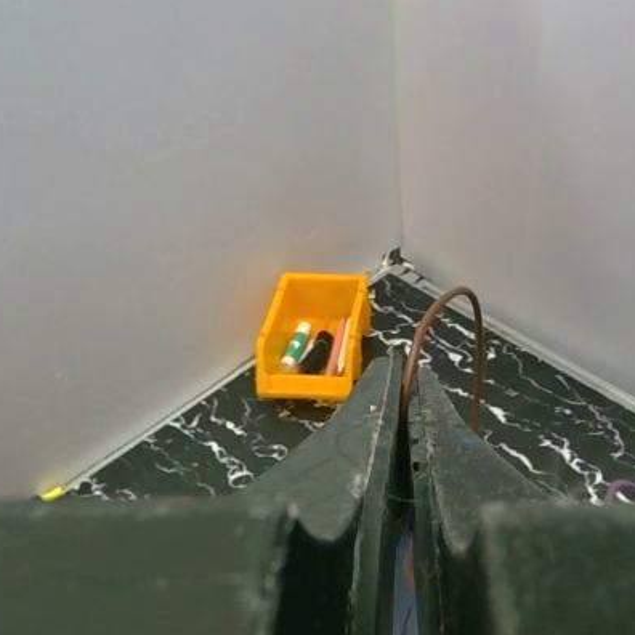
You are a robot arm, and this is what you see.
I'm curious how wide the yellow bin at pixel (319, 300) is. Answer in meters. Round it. around 0.13 m
